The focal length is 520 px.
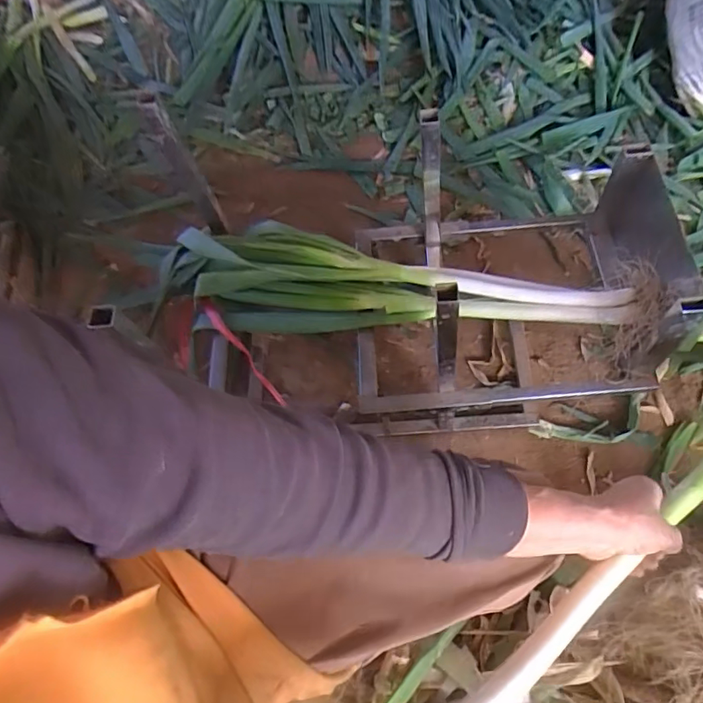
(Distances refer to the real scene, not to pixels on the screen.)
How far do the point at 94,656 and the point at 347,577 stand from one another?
212 millimetres

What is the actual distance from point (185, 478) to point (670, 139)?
1.363 meters

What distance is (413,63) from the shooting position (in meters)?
1.402

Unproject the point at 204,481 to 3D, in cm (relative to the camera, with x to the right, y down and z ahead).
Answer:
(-6.6, 6.2, 24.5)

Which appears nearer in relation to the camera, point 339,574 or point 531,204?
point 339,574

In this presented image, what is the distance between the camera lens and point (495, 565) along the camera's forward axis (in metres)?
0.404

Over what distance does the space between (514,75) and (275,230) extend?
79.6cm

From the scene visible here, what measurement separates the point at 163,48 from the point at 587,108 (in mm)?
1130

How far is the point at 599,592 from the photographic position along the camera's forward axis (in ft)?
1.256

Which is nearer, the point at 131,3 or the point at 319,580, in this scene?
the point at 319,580

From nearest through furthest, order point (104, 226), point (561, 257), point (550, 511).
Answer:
point (550, 511), point (561, 257), point (104, 226)

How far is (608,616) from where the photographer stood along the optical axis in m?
0.663

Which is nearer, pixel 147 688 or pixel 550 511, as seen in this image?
pixel 147 688

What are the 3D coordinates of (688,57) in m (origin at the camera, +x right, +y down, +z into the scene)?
(0.767, -0.660, 1.166)

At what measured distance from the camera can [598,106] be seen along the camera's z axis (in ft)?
4.098

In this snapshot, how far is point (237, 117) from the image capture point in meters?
1.406

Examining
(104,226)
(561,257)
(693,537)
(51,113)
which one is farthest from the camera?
(51,113)

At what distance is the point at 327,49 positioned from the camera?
1.457m

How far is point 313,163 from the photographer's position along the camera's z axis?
4.301 ft

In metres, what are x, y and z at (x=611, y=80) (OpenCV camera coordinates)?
(0.653, -0.666, 1.295)

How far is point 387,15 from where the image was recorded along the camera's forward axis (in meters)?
1.579

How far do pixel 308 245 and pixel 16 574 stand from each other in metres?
0.703

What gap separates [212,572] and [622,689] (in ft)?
1.933
